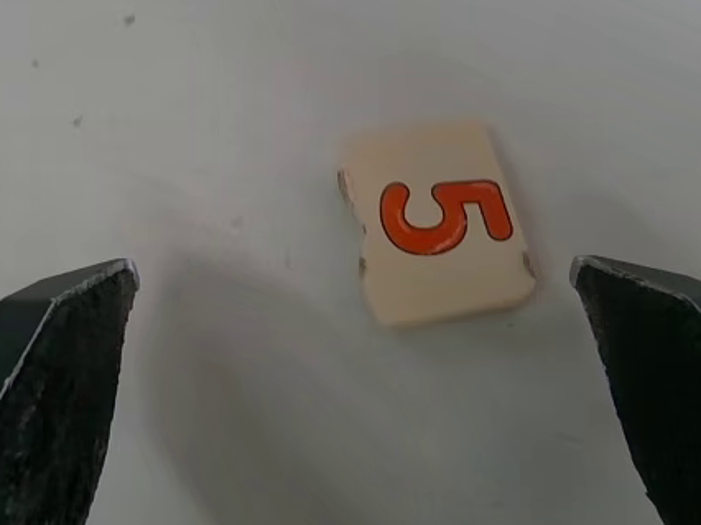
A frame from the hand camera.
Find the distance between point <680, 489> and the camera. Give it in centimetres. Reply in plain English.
The range from the camera to point <680, 489> is 7.8 centimetres.
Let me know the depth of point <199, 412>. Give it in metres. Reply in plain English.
Point <199, 412> appears at a camera distance of 0.103 metres.
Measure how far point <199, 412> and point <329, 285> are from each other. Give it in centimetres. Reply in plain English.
distance from point <199, 412> to point <329, 285> is roughly 3.0 centimetres
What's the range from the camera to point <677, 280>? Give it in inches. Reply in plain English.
From the lens, point <677, 280> is about 3.4 inches away.
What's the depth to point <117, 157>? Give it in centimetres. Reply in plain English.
Point <117, 157> sits 12.1 centimetres from the camera.
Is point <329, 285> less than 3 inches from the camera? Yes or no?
No
